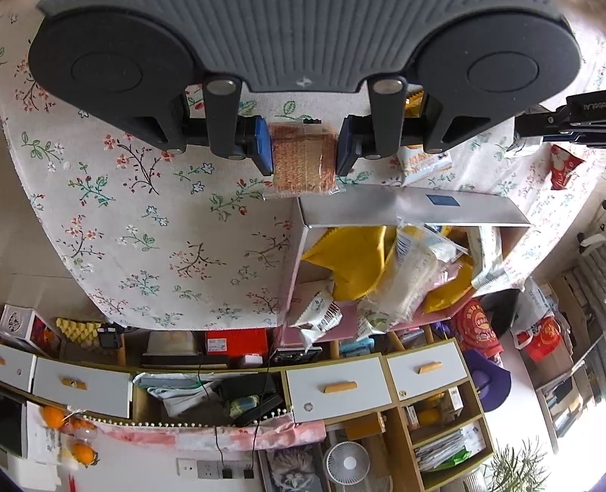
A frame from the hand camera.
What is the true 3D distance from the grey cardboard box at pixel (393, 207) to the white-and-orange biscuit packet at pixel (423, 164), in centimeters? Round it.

~4 cm

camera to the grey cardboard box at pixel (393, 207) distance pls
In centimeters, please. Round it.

Somewhere near 20 cm.

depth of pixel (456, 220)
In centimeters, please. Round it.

21 cm.

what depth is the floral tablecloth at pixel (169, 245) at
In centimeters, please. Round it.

The camera is 23 cm from the floral tablecloth at pixel (169, 245).

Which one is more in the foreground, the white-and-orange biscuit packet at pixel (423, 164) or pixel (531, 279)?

The white-and-orange biscuit packet at pixel (423, 164) is in front.

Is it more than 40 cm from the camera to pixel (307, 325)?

no

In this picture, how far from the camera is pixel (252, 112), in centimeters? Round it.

Close to 16 cm.

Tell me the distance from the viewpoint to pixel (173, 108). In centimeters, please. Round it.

About 7 cm.

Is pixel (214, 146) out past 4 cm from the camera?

yes

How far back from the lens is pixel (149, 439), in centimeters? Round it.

I'd estimate 67 cm.

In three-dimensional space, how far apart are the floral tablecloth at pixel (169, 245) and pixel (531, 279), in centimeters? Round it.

It comes to 197 cm.

